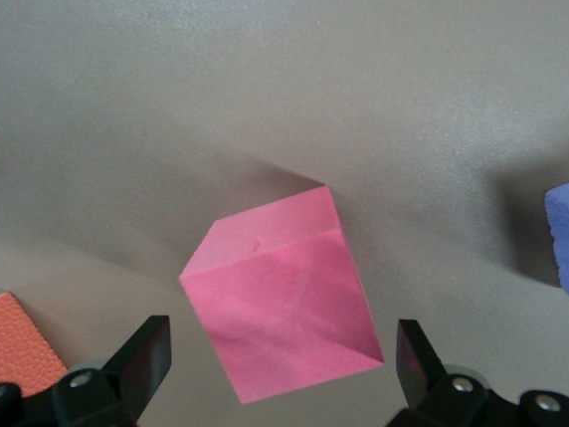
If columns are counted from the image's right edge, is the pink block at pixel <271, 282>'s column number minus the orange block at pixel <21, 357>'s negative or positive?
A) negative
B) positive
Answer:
A
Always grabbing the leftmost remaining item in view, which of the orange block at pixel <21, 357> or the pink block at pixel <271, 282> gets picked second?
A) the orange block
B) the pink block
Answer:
B
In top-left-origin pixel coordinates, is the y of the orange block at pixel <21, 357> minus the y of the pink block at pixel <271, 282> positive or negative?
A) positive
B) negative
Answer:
A
